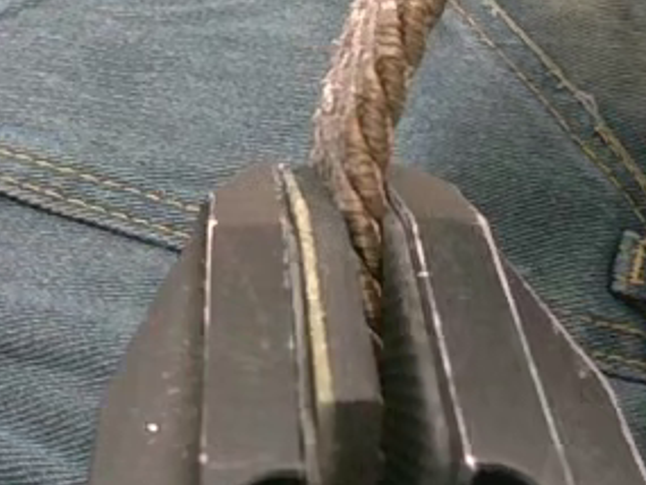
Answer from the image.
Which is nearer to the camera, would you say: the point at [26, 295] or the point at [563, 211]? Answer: the point at [26, 295]
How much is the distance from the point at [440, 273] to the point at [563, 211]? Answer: 4.9 inches
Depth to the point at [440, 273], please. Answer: 2.7 inches
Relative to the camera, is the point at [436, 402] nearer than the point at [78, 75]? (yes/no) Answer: yes
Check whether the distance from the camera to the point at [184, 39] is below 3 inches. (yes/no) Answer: no
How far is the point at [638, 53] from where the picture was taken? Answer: 8.5 inches
